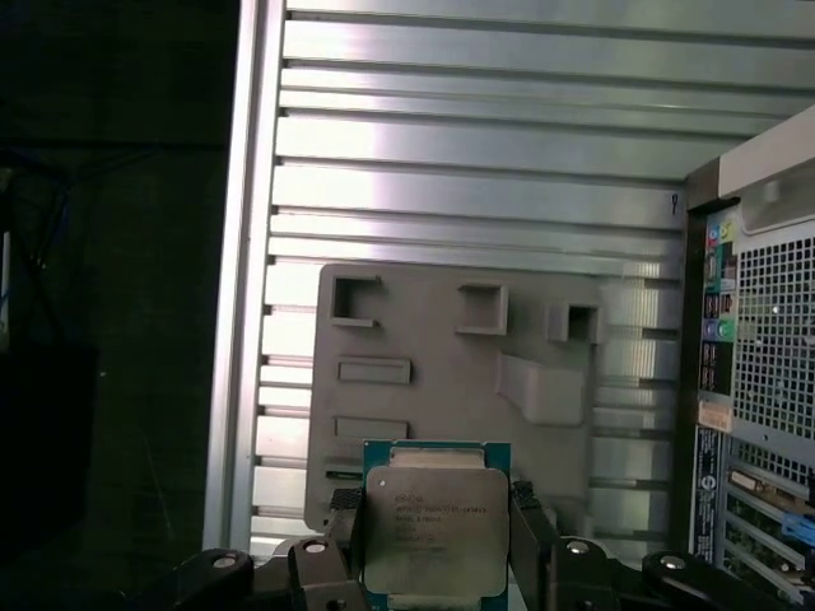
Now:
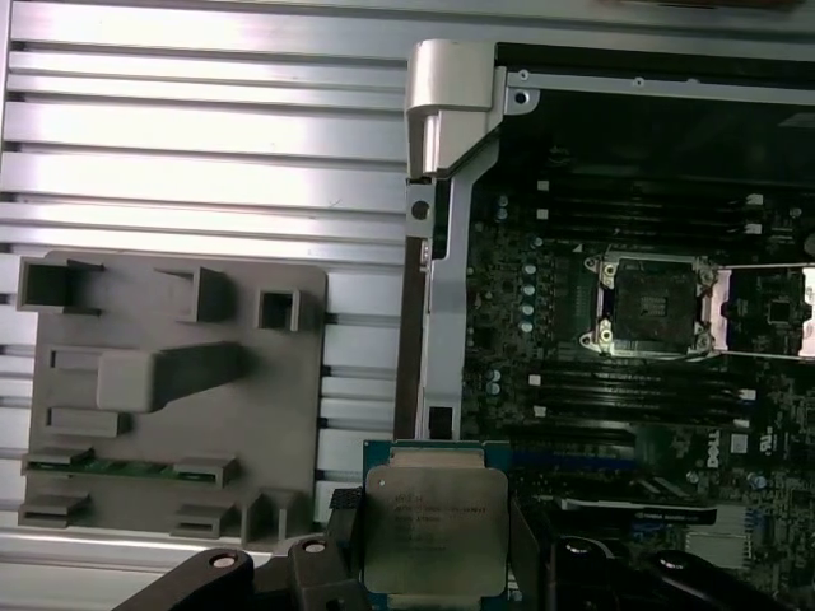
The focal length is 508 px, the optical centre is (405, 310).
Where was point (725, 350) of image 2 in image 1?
out of view
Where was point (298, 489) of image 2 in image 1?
[575, 496]
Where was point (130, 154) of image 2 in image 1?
[401, 168]
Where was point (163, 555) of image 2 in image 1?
hidden
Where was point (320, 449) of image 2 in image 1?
[594, 457]
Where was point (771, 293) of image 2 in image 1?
out of view
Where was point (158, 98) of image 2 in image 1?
[428, 114]
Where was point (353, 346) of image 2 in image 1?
[623, 357]
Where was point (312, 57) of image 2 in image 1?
[580, 76]
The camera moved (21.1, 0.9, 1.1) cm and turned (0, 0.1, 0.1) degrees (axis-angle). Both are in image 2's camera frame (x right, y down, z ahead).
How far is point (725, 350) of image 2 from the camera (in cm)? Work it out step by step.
Match in image 1: out of view, so can't triangulate
Depth by eye ≈ 34.7 cm
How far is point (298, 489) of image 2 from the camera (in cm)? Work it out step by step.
Match in image 1: (575, 496)
Lens distortion: small
Without the rotation = (575, 496) rotated by (0, -0.1, -0.1) degrees = (574, 496)
Shift in x = 574 − 298 = 276 px
Pixels from centre = 574 − 405 = 169 px
Depth = (focal length × move right − pixels from centre × move ahead) ÷ shift = (508 × 21.1 − 169 × 1.1) ÷ 276 = (10718.8 − 185.9) ÷ 276 = 10532.9 ÷ 276 = 38.2 cm
